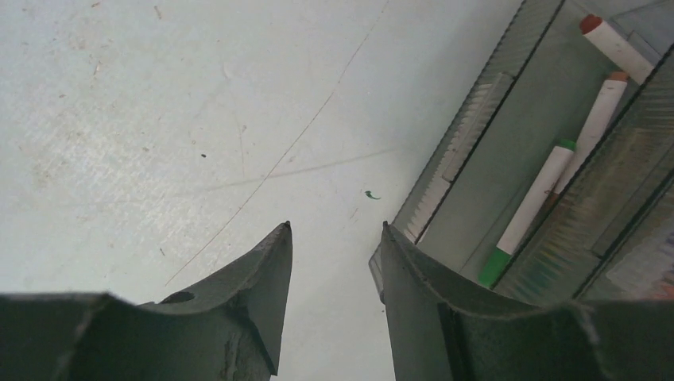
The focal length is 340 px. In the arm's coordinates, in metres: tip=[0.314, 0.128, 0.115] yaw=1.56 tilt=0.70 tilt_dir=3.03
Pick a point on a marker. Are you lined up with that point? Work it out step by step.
Marker: at (558, 160)
Going straight down, the gripper lands at: (325, 186)
Offset right in the image ≈ 0.168 m
Offset up in the image ≈ 0.020 m
Image right, in the arm's axes = (cos(yaw), sin(yaw)) = (cos(1.56), sin(1.56)) = (0.011, 1.000)
Image up, in the arm's axes = (-sin(yaw), cos(yaw)) = (-1.000, 0.011)
Move = offset right × image right + offset up × image up = 0.168 × (0.011, 1.000) + 0.020 × (-1.000, 0.011) = (-0.018, 0.168) m
Target = tip + move = (0.314, 0.128) + (-0.018, 0.168) = (0.296, 0.296) m
Distance to move = √((-0.018)² + 0.168²) = 0.169 m
Lined up (within 0.02 m)? 0.169 ≥ 0.02, so no
